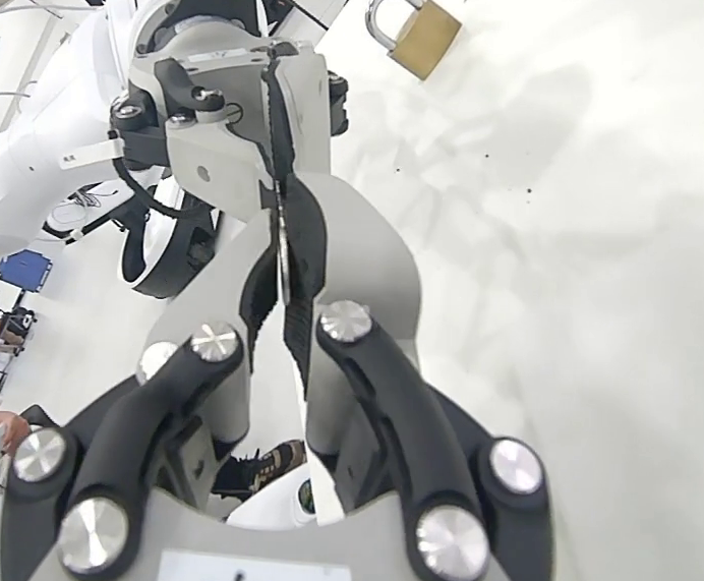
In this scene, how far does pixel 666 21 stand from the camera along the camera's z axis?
0.682 ft

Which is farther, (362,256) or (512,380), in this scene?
(512,380)

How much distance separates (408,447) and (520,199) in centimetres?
19.0

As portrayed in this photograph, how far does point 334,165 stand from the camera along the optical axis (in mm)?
389

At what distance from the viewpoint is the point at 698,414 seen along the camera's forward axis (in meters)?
0.16

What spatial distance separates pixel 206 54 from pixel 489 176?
0.15m

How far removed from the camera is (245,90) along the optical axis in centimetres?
17.6

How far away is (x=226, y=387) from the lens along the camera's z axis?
0.273ft

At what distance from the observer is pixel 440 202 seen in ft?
0.91

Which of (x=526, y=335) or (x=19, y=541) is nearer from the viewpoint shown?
(x=19, y=541)

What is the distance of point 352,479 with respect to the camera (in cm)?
9.2

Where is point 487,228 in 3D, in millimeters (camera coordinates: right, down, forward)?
(66, -32, 248)

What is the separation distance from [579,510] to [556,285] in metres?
0.08

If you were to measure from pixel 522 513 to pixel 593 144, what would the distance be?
18.9 cm

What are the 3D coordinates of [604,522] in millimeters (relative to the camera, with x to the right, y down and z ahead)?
(76, 69, 173)

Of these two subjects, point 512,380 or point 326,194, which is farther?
point 512,380

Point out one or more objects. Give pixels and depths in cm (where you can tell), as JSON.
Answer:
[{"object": "key", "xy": [283, 254]}, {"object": "brass padlock", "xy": [421, 36], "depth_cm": 31.3}]

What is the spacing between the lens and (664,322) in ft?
0.58
